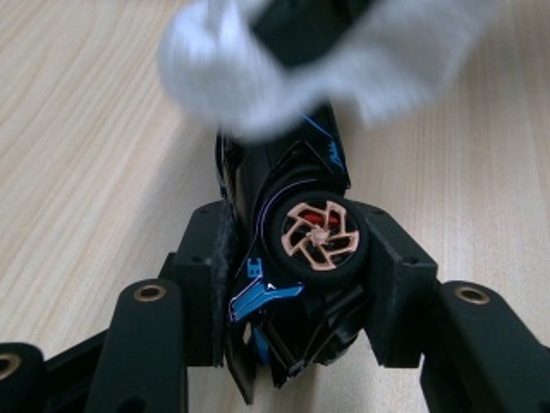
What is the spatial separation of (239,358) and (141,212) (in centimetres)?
9.8

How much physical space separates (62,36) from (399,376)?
0.257m

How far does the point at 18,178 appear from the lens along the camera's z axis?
0.558 ft

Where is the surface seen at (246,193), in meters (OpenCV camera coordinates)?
(-0.007, -0.003, 0.087)

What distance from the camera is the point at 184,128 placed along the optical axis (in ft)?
0.608

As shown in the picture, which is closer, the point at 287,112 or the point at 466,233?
the point at 287,112

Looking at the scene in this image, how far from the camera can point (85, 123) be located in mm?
187

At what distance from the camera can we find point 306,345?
7.3 centimetres

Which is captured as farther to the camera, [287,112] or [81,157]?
[81,157]

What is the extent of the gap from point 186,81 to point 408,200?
0.114 metres

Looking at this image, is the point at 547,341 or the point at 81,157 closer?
the point at 547,341

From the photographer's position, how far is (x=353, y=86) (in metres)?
0.095

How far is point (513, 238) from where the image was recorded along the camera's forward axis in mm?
155

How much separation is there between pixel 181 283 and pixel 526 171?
167 millimetres

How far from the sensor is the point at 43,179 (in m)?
0.169

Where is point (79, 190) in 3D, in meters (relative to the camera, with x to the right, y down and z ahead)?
(-0.090, -0.008, 0.166)

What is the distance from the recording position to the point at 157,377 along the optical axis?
0.049 m

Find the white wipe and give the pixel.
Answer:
(346, 90)
